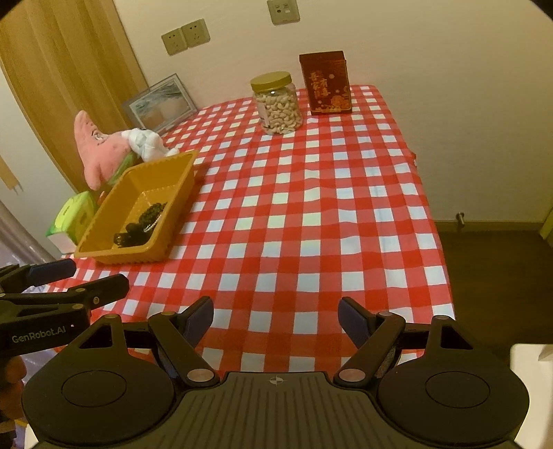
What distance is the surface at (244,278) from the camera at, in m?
Somewhere near 0.345 m.
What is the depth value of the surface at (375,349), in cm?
Looks like 6.9 cm.
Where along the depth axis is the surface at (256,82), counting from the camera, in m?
I'd say 0.493 m.
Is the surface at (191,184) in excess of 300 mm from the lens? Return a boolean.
True
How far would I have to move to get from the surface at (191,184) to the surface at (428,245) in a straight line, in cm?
Close to 44.4 cm.
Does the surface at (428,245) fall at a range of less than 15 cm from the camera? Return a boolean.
False
